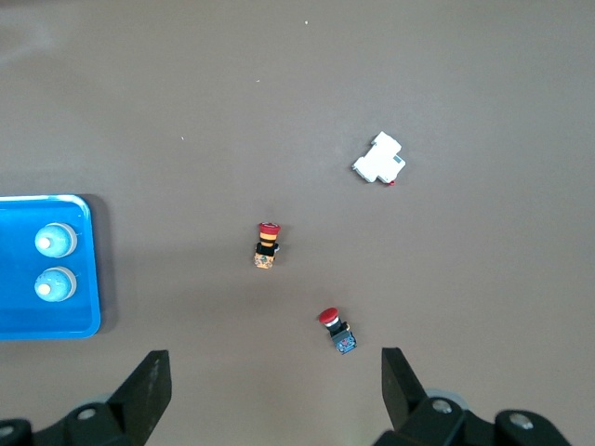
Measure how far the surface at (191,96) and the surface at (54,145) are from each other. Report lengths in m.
Approximately 0.269 m.
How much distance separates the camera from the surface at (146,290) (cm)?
About 67.3 cm.
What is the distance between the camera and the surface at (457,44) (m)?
0.611 m, roughly.
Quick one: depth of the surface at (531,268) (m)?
Approximately 0.648 m.
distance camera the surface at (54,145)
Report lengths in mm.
647 mm from the camera.
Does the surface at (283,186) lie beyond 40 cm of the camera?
Yes
